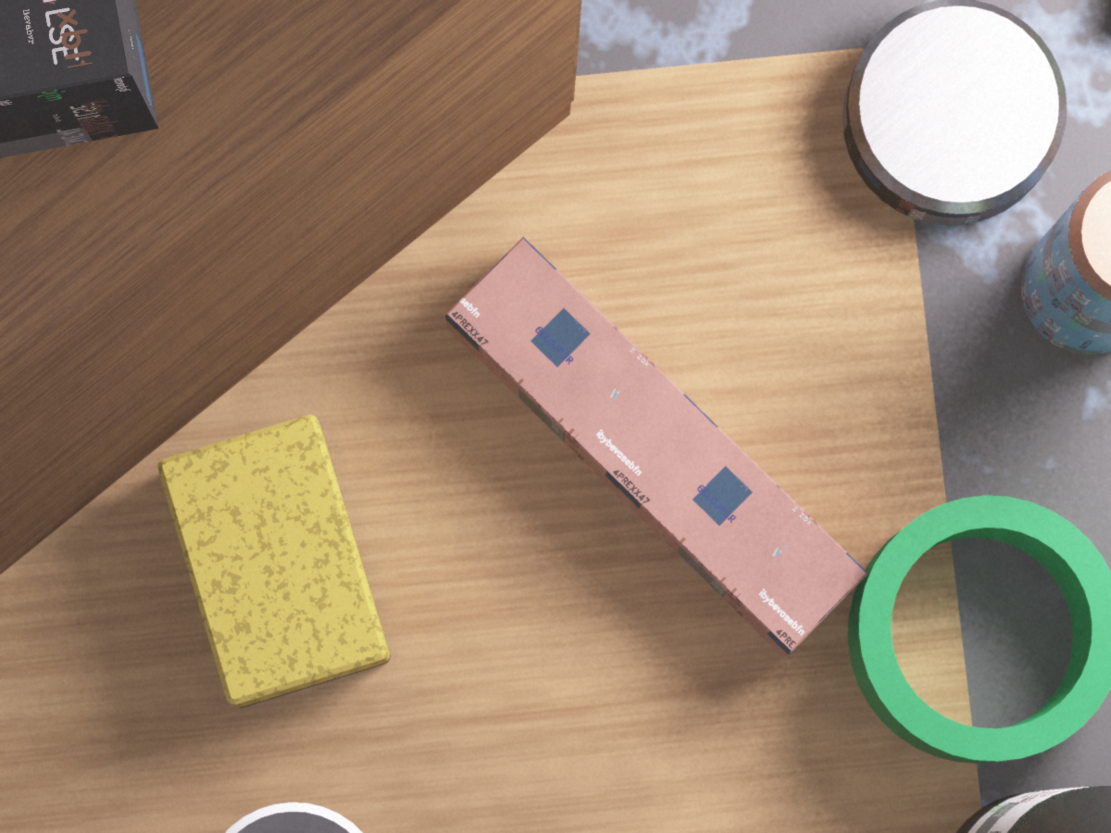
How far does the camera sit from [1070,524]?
1384 millimetres

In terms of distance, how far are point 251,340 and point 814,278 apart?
0.750 ft

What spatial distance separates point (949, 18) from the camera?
1419mm

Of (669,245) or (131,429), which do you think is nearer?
(131,429)

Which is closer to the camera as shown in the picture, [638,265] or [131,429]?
[131,429]

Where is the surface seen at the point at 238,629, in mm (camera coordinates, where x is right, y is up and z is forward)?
(-120, -81, 1385)

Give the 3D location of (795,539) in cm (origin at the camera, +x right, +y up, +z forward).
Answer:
(9.1, -4.7, 139.2)

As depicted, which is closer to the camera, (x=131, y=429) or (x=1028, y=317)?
(x=131, y=429)

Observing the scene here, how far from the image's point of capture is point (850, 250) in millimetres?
1444

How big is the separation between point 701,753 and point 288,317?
0.233 metres

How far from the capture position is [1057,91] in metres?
1.417

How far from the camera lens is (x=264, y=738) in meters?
1.420

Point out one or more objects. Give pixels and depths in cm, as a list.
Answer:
- box (654, 447): 139.5 cm

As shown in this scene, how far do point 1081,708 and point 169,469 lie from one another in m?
0.356

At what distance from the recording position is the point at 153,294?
1.166 metres

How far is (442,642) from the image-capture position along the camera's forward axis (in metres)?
1.424

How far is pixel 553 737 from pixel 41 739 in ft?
0.651

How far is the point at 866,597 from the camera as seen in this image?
1380 mm
